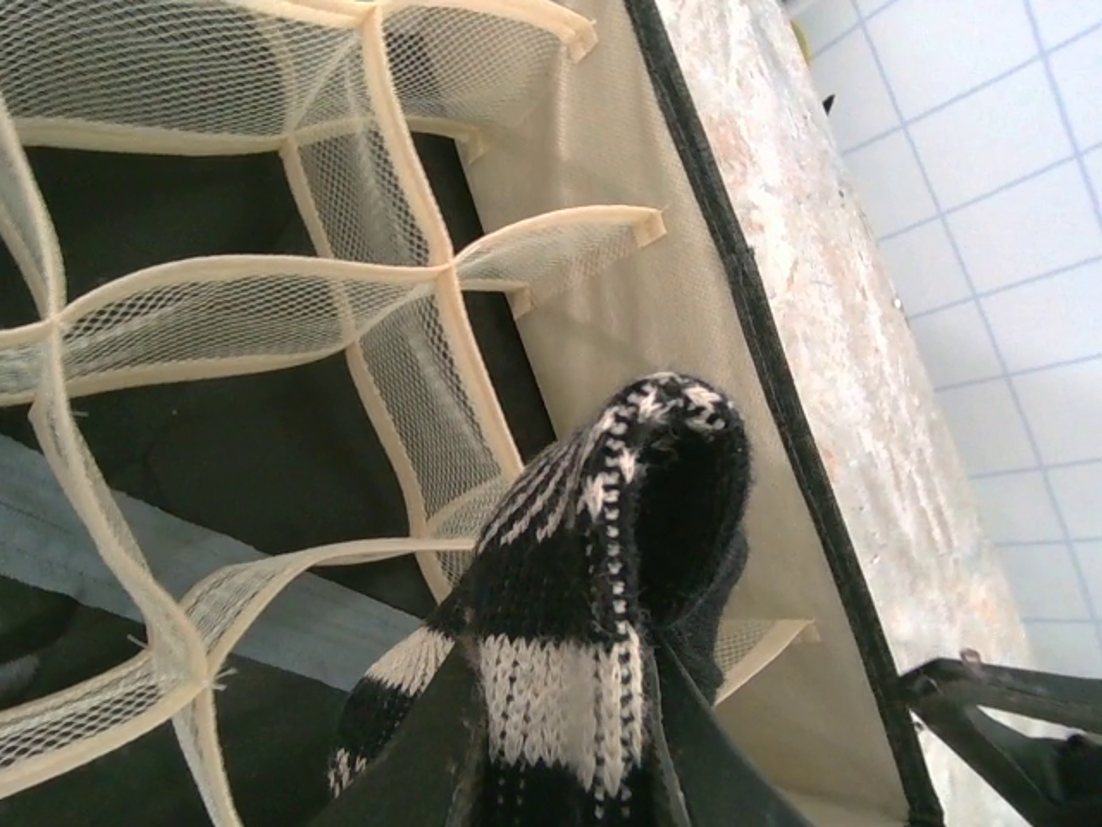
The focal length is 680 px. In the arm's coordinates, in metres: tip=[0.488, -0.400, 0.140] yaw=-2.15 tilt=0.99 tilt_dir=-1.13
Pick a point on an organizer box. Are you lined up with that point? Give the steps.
Organizer box: at (603, 155)
Where the gripper would land if it went straight down: (558, 649)
Gap right in the picture ≈ 0.060 m
Gap up in the picture ≈ 0.146 m
Picture right, in the arm's axes = (cos(yaw), sin(yaw)) = (cos(-2.15), sin(-2.15)) = (-0.547, -0.837)
Picture up, in the arm's axes = (-sin(yaw), cos(yaw)) = (0.837, -0.547)
Move = gap right × picture right + gap up × picture up = 0.060 × (-0.547, -0.837) + 0.146 × (0.837, -0.547) = (0.089, -0.130) m
New position = tip + move = (0.488, -0.400) + (0.089, -0.130) = (0.577, -0.530) m
Length of the move = √(0.089² + (-0.130)²) = 0.158 m
Lined up (within 0.02 m)? 0.158 ≥ 0.02, so no
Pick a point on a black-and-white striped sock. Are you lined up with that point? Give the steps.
Black-and-white striped sock: at (594, 571)
Where the gripper would land if it went straight down: (558, 649)
Gap right in the picture ≈ -0.022 m (as if seen from straight overhead; perspective puts the point's pixel right of the landing spot)
Gap up in the picture ≈ 0.007 m
Picture right, in the arm's axes = (cos(yaw), sin(yaw)) = (cos(-2.15), sin(-2.15)) = (-0.547, -0.837)
Picture up, in the arm's axes = (-sin(yaw), cos(yaw)) = (0.837, -0.547)
Move = gap right × picture right + gap up × picture up = -0.022 × (-0.547, -0.837) + 0.007 × (0.837, -0.547) = (0.018, 0.015) m
New position = tip + move = (0.488, -0.400) + (0.018, 0.015) = (0.506, -0.385) m
Length of the move = √(0.018² + 0.015²) = 0.023 m
Lined up (within 0.02 m)? 0.023 ≥ 0.02, so no
